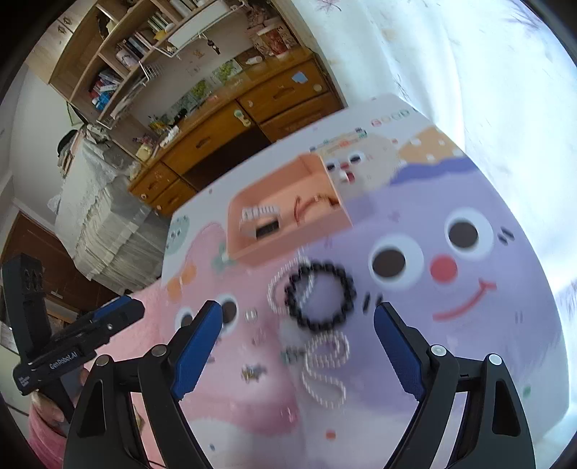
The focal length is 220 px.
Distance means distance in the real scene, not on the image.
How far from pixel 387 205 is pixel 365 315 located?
148mm

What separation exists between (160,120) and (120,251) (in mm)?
1004

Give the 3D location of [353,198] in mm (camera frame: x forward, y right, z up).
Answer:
(308, 80, 71)

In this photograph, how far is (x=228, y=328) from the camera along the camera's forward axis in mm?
317

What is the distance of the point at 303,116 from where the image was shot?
0.814 m

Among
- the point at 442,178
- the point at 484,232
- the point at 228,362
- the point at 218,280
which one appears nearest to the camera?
the point at 484,232

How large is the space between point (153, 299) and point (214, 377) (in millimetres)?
572

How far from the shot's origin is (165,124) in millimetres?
1143

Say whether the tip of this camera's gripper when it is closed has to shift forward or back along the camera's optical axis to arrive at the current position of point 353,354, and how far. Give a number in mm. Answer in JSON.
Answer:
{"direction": "forward", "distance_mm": 91}

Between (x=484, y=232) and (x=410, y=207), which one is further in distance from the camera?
(x=410, y=207)

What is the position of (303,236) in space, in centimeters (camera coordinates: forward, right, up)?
(29.0, 0.6, 1.5)

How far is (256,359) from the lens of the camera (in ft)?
0.893

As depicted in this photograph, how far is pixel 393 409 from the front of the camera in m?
0.171

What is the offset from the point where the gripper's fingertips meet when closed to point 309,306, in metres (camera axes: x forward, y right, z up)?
(0.142, 0.013, -0.037)

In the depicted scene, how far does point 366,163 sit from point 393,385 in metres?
0.312

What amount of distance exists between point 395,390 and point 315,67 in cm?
93.5

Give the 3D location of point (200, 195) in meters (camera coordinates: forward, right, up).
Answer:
(0.544, -0.264, 0.142)

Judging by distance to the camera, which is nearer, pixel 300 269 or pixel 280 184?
pixel 300 269

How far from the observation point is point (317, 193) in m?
0.340

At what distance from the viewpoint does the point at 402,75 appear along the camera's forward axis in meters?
0.272

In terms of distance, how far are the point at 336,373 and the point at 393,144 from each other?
1.143ft

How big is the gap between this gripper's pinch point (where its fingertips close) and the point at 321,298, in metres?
0.145

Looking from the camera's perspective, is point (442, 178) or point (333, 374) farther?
point (442, 178)

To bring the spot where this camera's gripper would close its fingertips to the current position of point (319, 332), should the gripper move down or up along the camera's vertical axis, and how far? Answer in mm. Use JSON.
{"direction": "down", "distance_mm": 65}

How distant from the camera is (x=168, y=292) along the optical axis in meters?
0.436

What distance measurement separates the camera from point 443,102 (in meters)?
0.225

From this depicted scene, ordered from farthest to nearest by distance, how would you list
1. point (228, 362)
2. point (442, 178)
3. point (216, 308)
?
point (228, 362)
point (442, 178)
point (216, 308)
